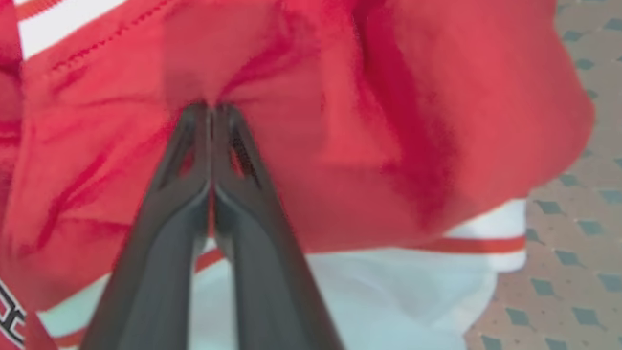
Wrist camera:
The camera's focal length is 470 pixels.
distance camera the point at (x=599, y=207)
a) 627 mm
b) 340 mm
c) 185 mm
c) 185 mm
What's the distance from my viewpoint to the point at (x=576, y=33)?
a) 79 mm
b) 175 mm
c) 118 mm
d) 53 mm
b) 175 mm
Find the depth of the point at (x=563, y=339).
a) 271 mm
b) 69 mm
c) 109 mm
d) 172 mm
d) 172 mm
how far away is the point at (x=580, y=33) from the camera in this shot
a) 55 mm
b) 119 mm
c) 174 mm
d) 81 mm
c) 174 mm
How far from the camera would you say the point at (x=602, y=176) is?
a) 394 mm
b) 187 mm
b) 187 mm
